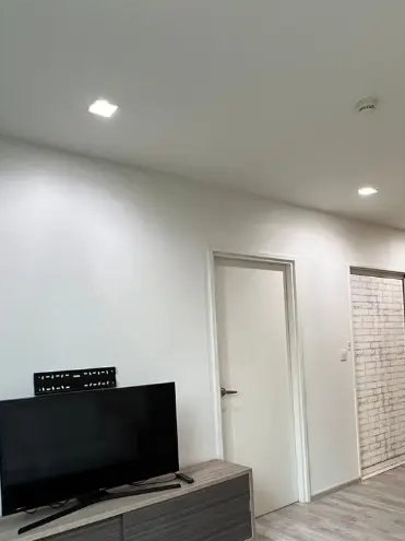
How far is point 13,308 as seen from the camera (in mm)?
2561

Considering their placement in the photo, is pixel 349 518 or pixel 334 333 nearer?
pixel 349 518

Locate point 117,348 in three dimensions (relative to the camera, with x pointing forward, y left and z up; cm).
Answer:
(285, 53, -52)

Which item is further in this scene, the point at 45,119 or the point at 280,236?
the point at 280,236

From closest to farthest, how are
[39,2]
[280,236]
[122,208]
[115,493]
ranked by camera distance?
1. [39,2]
2. [115,493]
3. [122,208]
4. [280,236]

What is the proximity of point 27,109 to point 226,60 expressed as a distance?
1062 mm

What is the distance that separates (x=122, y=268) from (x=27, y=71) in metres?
1.20

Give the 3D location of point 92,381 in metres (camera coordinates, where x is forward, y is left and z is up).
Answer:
(2.68, 0.65, -0.70)

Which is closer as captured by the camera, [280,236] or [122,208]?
[122,208]

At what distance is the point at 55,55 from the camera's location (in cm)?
206

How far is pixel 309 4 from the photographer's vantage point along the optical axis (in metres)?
1.76

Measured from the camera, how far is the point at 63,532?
6.84 feet

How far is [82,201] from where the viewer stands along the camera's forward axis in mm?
2920

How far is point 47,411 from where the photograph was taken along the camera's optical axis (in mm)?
2319

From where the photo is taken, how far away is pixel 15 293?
2587 millimetres

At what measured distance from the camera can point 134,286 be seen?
118 inches

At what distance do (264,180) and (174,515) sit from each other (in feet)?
7.94

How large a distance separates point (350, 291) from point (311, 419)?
1402mm

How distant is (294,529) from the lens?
118 inches

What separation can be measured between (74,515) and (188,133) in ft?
7.20

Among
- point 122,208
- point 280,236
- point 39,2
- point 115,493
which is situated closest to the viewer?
point 39,2

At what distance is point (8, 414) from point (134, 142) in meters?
1.69

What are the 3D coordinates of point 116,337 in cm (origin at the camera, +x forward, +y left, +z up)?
(286, 53, -45)
